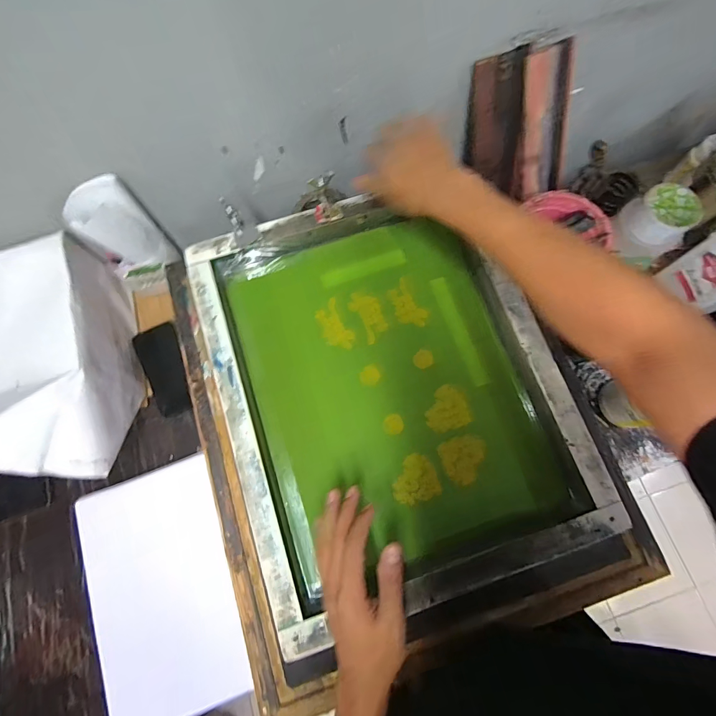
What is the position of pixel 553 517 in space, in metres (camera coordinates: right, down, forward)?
(0.234, 0.191, 0.443)

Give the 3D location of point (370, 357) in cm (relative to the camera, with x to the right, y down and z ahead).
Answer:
(1.7, -0.1, 50.5)

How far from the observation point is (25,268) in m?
0.585

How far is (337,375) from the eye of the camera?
1.634 ft

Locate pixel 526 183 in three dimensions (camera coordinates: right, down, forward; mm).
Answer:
(295, -305, 648)

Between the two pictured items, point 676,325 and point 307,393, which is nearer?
point 676,325

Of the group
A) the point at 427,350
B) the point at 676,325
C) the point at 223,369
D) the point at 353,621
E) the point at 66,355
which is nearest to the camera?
the point at 676,325

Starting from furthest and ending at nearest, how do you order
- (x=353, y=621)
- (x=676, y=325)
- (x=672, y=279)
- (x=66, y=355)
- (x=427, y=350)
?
(x=672, y=279) → (x=66, y=355) → (x=427, y=350) → (x=353, y=621) → (x=676, y=325)

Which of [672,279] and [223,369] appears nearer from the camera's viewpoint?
[223,369]

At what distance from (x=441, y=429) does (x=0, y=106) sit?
124.6cm

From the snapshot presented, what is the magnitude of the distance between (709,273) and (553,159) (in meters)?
0.309

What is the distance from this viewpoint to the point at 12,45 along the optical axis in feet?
2.831

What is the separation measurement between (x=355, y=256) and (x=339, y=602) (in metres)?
0.428

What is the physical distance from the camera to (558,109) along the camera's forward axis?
0.587 m

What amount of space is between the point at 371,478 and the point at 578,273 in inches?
12.72

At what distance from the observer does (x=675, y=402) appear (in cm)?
23.6

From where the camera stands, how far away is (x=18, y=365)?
0.561 metres

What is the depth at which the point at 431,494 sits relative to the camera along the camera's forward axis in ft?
1.512

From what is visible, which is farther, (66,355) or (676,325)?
(66,355)

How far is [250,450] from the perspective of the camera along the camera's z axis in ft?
1.440

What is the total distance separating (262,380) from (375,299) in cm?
19.2

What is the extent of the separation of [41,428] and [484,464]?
58.1 cm

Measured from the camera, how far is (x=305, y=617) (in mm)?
396
